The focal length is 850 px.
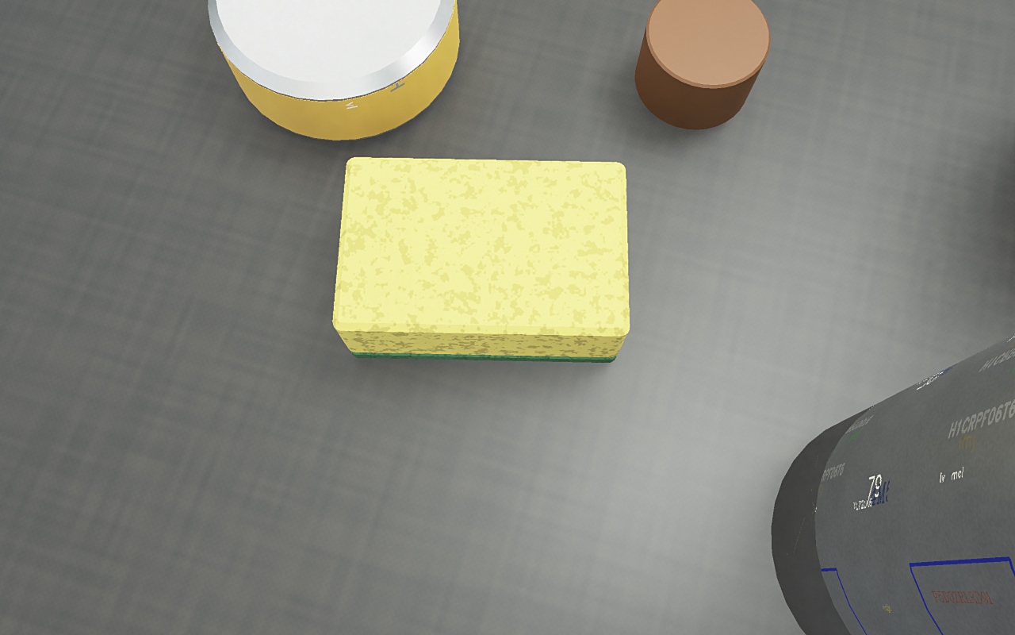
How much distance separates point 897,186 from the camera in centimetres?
30.4

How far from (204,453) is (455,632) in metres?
0.10

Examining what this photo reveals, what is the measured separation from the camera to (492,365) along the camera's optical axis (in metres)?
0.28

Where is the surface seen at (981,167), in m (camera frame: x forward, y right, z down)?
(0.306, 0.171, -0.054)

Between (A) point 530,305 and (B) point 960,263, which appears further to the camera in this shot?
(B) point 960,263

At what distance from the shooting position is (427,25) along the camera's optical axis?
28.3 centimetres

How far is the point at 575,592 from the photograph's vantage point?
262 millimetres

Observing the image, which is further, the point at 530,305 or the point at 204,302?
the point at 204,302

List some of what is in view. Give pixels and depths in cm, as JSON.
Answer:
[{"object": "cylinder", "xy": [700, 59], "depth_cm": 28.7}]

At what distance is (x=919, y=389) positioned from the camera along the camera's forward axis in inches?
7.93

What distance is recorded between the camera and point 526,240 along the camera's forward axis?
0.26 meters

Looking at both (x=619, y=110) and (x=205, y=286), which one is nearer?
(x=205, y=286)

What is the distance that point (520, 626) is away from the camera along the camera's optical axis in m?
0.26

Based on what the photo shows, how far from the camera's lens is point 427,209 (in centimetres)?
26.3

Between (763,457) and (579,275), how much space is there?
0.282 feet

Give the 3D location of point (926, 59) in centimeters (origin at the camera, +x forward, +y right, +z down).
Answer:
(32.0, 15.8, -9.7)

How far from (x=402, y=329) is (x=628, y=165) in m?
0.11

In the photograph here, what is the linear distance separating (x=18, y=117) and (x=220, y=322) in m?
0.11
